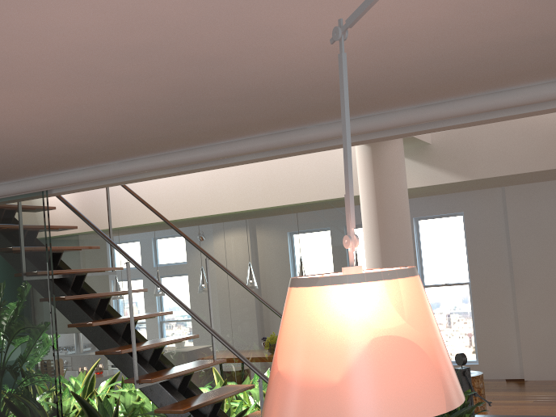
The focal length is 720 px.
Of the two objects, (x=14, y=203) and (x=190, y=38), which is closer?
(x=190, y=38)

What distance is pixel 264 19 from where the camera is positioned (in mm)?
1813

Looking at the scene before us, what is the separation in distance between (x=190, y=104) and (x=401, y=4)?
105cm

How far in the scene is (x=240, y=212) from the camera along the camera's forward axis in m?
6.26

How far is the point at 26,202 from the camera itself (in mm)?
4114

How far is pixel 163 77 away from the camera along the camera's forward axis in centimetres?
225

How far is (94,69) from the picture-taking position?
6.92 ft

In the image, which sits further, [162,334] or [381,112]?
[162,334]

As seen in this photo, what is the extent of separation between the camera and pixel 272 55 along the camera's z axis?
2.11 meters

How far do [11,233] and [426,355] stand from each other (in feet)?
11.5

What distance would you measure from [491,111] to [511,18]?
1.04 m

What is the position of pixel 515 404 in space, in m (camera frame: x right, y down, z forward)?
(2.68, 2.21, 7.95)

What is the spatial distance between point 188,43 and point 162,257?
493 centimetres

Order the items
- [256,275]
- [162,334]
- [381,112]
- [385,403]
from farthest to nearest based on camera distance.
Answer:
1. [162,334]
2. [256,275]
3. [381,112]
4. [385,403]

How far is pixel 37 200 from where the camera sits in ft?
13.4

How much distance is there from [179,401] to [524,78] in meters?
2.66

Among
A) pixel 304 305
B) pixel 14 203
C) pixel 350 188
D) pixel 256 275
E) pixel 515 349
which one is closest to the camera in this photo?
pixel 304 305

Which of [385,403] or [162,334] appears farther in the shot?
[162,334]

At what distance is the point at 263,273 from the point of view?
20.3ft

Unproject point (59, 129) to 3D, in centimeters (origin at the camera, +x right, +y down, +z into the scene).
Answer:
(-86, -31, 285)

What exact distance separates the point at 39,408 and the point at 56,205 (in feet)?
11.4

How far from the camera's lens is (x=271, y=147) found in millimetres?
3271

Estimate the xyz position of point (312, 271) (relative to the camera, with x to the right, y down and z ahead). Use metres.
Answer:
(0.29, 0.53, 5.98)
